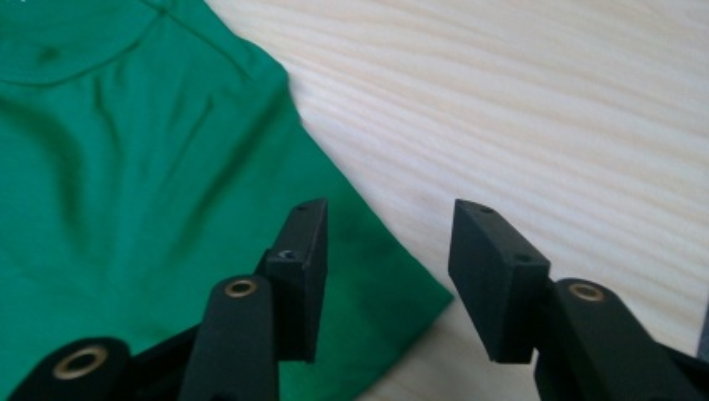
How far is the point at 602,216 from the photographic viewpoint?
13.1 cm

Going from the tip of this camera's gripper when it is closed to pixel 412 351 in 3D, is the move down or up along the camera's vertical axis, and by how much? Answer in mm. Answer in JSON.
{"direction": "down", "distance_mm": 42}

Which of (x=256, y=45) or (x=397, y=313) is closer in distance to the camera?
(x=397, y=313)

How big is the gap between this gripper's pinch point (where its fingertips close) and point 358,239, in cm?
2.0

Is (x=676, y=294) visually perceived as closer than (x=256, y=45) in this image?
Yes

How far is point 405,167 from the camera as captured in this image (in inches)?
5.49

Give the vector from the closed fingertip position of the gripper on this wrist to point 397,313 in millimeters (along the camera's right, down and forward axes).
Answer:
(5, 31, 8)

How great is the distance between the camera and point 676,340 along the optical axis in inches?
4.57

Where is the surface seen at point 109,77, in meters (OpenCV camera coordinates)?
(-0.106, -0.053, 0.156)

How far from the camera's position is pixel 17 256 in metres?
0.130

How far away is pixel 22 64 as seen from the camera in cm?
15.9

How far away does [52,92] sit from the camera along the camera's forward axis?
0.505ft

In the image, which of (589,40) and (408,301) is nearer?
(408,301)

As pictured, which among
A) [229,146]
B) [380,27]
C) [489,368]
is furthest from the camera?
[380,27]

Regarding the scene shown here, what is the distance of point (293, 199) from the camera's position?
5.29 inches

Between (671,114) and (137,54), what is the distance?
0.226 metres

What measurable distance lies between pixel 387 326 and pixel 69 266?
11.4 cm

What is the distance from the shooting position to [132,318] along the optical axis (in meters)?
0.121

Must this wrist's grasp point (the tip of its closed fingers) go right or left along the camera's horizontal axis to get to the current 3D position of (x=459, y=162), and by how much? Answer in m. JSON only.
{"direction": "right", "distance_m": 0.032}

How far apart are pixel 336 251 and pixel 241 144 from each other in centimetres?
5.7

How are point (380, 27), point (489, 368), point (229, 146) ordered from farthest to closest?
point (380, 27)
point (229, 146)
point (489, 368)

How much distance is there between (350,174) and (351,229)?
22 mm

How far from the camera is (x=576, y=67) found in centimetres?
15.4

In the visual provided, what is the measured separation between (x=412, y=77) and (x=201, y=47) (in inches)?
3.70

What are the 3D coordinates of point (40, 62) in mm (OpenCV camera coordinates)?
(-138, -61, 160)

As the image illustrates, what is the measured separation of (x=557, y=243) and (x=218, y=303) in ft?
0.381

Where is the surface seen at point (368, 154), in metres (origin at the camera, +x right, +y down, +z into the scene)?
(0.006, -0.018, 0.142)
